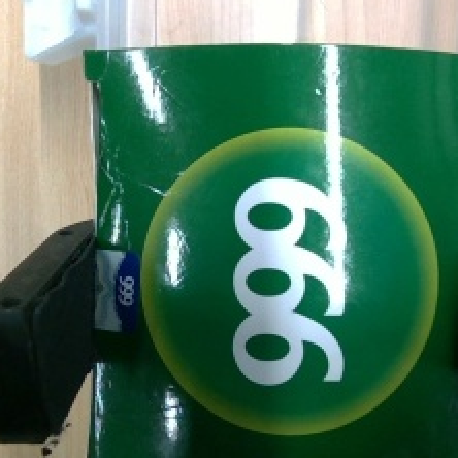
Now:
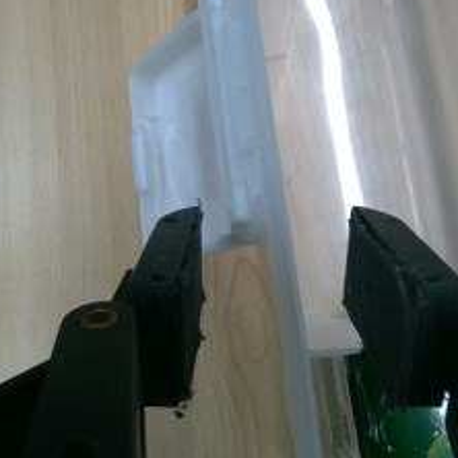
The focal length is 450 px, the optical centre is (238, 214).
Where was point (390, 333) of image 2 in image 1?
on the gripper
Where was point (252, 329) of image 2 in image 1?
hidden
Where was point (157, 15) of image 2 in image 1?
out of view
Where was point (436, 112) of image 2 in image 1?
out of view
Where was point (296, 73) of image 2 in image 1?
out of view
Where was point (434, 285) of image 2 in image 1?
on the gripper
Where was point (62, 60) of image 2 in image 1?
out of view
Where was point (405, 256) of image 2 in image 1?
on the gripper
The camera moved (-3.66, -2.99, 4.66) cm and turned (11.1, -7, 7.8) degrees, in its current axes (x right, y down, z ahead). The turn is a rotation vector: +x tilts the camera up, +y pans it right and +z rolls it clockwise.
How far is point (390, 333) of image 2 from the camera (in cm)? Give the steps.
Match in image 1: it moves with the camera, so can't triangulate
Depth by eye ≈ 7.8 cm
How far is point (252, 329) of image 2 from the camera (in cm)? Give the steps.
Match in image 1: hidden, so can't triangulate
Depth by eye ≈ 19.1 cm
